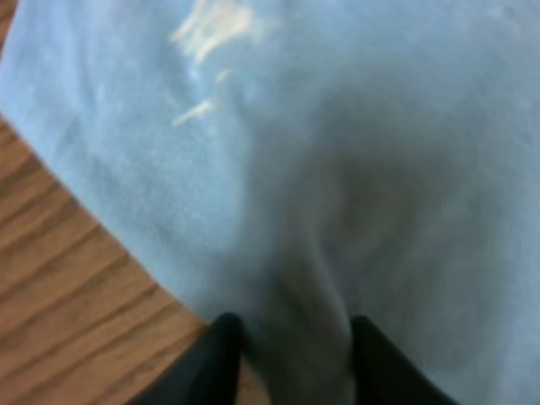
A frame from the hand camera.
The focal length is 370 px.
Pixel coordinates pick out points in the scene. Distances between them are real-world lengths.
Compute the norm of the vector from the spot at column 396, row 353 to the spot at column 105, row 59.
Answer: Approx. 10.3 centimeters
What's the distance from my viewpoint to the spot at column 334, row 379?
Answer: Approx. 9.6 centimeters
camera to the spot at column 142, row 264 distance pls
Answer: Approx. 10.7 centimeters
Please tell me whether the spot at column 396, row 353 or the spot at column 351, row 367 is farther from the camera.
Answer: The spot at column 351, row 367
Tell me if the spot at column 308, row 154 is nearer to the camera than 13 centimeters.
Answer: Yes
What's the depth of the spot at column 105, row 59 in this frame?
Answer: Approx. 10.2 centimeters
